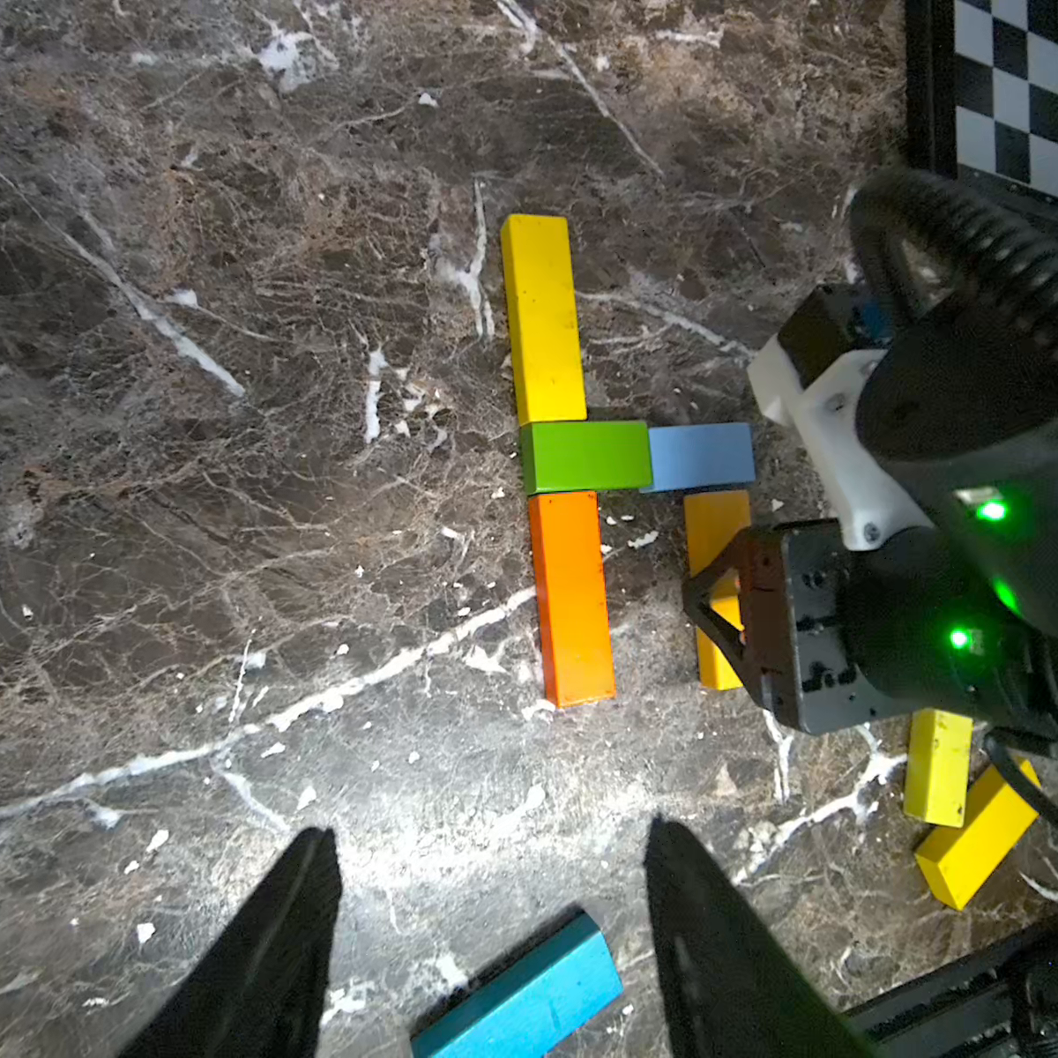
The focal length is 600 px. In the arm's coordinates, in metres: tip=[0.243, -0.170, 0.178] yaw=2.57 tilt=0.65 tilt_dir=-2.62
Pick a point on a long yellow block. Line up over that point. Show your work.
Long yellow block: pixel (540, 320)
Spot straight below the gripper: (357, 684)
Offset right in the picture ≈ 0.078 m
Offset up in the picture ≈ 0.151 m
Picture right, in the arm's axes = (cos(yaw), sin(yaw)) = (cos(2.57), sin(2.57)) = (-0.841, 0.541)
Picture up, in the arm's axes = (-sin(yaw), cos(yaw)) = (-0.541, -0.841)
Move = offset right × picture right + offset up × picture up = 0.078 × (-0.841, 0.541) + 0.151 × (-0.541, -0.841) = (-0.147, -0.085) m
New position = tip + move = (0.243, -0.170) + (-0.147, -0.085) = (0.096, -0.255) m
Distance to move = √((-0.147)² + (-0.085)²) = 0.170 m
Lined up before moving (within 0.02 m)? 0.170 ≥ 0.02, so no
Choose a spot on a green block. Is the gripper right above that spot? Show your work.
Green block: pixel (584, 455)
Spot straight below the gripper: (357, 684)
Offset right in the picture ≈ 0.098 m
Offset up in the picture ≈ 0.093 m
Picture right, in the arm's axes = (cos(yaw), sin(yaw)) = (cos(2.57), sin(2.57)) = (-0.841, 0.541)
Picture up, in the arm's axes = (-sin(yaw), cos(yaw)) = (-0.541, -0.841)
Move = offset right × picture right + offset up × picture up = 0.098 × (-0.841, 0.541) + 0.093 × (-0.541, -0.841) = (-0.133, -0.025) m
New position = tip + move = (0.243, -0.170) + (-0.133, -0.025) = (0.110, -0.195) m
Distance to move = √((-0.133)² + (-0.025)²) = 0.135 m
Lined up (within 0.02 m)? 0.135 ≥ 0.02, so no
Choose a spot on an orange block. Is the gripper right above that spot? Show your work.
Orange block: pixel (569, 599)
Spot straight below the gripper: (357, 684)
Offset right in the picture ≈ 0.091 m
Offset up in the picture ≈ 0.032 m
Picture right, in the arm's axes = (cos(yaw), sin(yaw)) = (cos(2.57), sin(2.57)) = (-0.841, 0.541)
Picture up, in the arm's axes = (-sin(yaw), cos(yaw)) = (-0.541, -0.841)
Move = offset right × picture right + offset up × picture up = 0.091 × (-0.841, 0.541) + 0.032 × (-0.541, -0.841) = (-0.094, 0.022) m
New position = tip + move = (0.243, -0.170) + (-0.094, 0.022) = (0.149, -0.148) m
Distance to move = √((-0.094)² + 0.022²) = 0.097 m
Lined up (within 0.02 m)? 0.097 ≥ 0.02, so no
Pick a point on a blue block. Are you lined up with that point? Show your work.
Blue block: pixel (702, 455)
Spot straight below the gripper: (357, 684)
Offset right in the picture ≈ 0.164 m
Offset up in the picture ≈ 0.097 m
Picture right, in the arm's axes = (cos(yaw), sin(yaw)) = (cos(2.57), sin(2.57)) = (-0.841, 0.541)
Picture up, in the arm's axes = (-sin(yaw), cos(yaw)) = (-0.541, -0.841)
Move = offset right × picture right + offset up × picture up = 0.164 × (-0.841, 0.541) + 0.097 × (-0.541, -0.841) = (-0.190, 0.007) m
New position = tip + move = (0.243, -0.170) + (-0.190, 0.007) = (0.053, -0.163) m
Distance to move = √((-0.190)² + 0.007²) = 0.190 m
Lined up (within 0.02 m)? 0.190 ≥ 0.02, so no
